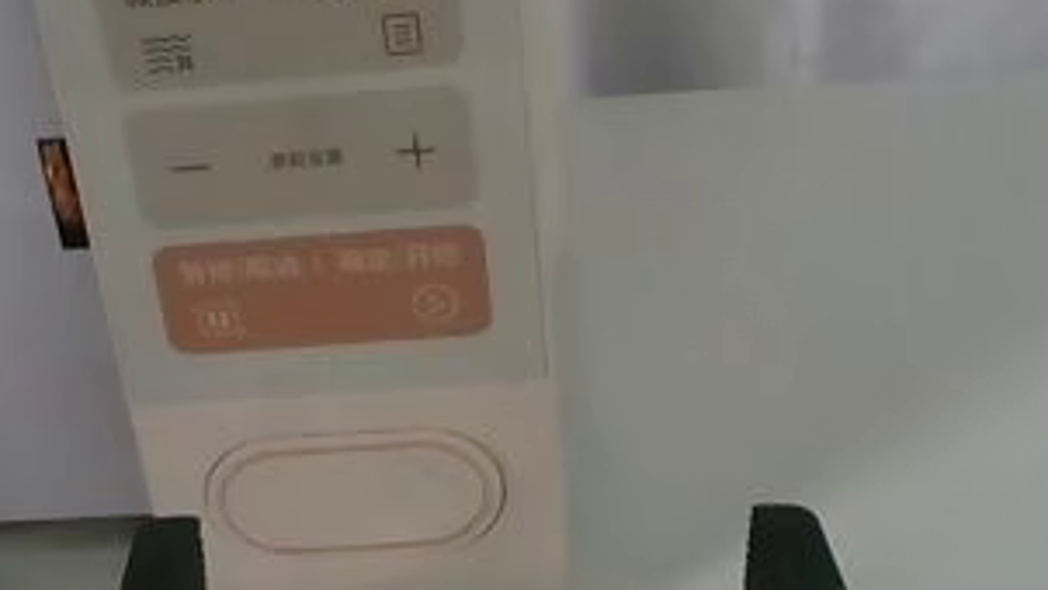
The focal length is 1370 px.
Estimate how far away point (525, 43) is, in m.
0.224
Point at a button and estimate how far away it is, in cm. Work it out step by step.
Location: (352, 498)
Opposite edges: (206, 504), (500, 484)
Size in the image = √((500 − 206)² + (504 − 484)²) = 295 px
Actual size ≈ 5.7 cm
Distance = focal length × actual size / size in the image = 1370 × 5.7 / 295 = 26.5 cm
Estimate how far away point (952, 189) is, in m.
0.429
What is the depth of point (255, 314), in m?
0.247
